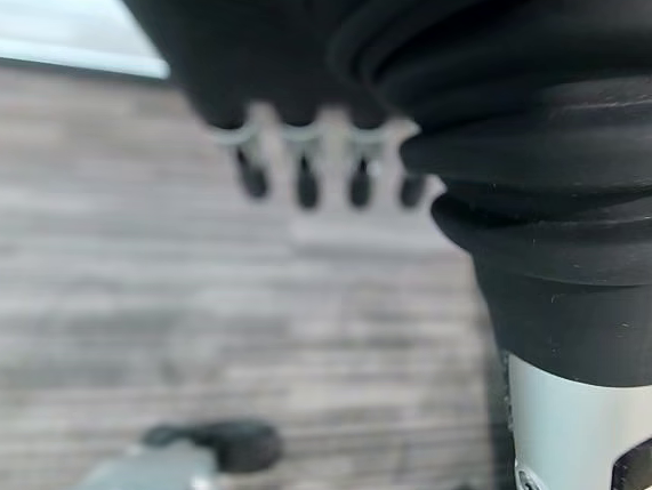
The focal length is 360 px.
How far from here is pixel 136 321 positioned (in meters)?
0.60

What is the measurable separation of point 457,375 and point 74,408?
0.62 m

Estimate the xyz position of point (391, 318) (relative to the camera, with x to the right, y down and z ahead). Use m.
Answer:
(0.120, 0.135, 0.644)

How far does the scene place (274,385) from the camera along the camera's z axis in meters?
0.59

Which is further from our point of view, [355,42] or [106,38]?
[106,38]

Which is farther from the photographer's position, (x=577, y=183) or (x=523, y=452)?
(x=523, y=452)

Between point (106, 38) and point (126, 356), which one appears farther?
point (106, 38)

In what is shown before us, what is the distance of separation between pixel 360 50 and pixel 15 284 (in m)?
0.74

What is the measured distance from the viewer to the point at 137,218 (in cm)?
66.2

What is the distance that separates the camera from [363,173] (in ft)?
0.53

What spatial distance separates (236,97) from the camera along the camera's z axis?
0.340 ft

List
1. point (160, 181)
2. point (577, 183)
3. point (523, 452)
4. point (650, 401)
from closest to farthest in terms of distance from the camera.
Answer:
1. point (577, 183)
2. point (650, 401)
3. point (523, 452)
4. point (160, 181)

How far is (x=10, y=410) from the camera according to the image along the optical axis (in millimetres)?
545

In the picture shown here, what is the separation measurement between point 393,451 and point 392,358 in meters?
0.15

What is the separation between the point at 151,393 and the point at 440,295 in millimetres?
521

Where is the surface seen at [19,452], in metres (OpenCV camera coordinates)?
(-0.444, 0.303, 0.527)

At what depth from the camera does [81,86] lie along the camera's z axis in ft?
2.42

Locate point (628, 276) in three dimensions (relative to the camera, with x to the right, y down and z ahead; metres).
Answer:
(0.058, 0.006, 0.065)

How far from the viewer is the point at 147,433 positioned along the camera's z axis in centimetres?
54.8

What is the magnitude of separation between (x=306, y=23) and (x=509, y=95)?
1.71 inches

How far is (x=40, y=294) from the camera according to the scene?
1.982 ft

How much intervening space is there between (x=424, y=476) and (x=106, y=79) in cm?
93.6

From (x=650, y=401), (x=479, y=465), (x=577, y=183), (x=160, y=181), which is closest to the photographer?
(x=577, y=183)
